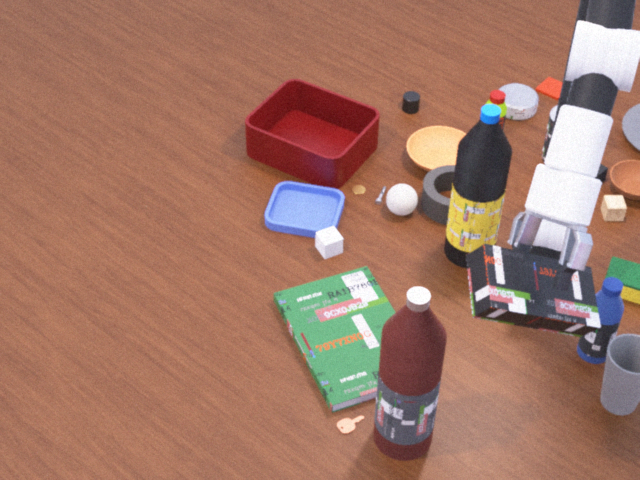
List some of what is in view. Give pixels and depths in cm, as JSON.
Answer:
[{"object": "tray", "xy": [303, 208], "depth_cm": 196.5}, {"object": "bin", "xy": [314, 130], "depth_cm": 212.8}]

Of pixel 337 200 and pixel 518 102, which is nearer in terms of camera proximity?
pixel 337 200

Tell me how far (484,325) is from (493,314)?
1.524ft

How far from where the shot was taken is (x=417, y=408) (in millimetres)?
1494

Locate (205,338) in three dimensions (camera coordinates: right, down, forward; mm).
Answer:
(-186, 160, 1744)

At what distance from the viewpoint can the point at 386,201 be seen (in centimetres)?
194.6

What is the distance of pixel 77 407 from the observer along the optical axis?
1642mm

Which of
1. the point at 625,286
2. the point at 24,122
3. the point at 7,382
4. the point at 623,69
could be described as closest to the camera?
the point at 623,69

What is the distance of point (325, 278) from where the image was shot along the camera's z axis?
1.82 m

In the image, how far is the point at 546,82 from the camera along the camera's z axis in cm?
224.8

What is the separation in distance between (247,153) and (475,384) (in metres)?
0.67

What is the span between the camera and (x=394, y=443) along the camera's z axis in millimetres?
1556

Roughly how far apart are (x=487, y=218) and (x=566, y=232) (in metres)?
0.47

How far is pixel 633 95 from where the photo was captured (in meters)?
2.23

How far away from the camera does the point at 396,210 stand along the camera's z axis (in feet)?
6.34

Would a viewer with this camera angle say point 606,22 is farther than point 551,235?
No

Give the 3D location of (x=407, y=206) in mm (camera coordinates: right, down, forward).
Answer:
(157, -60, 1924)

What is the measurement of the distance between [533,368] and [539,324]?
1.227 feet
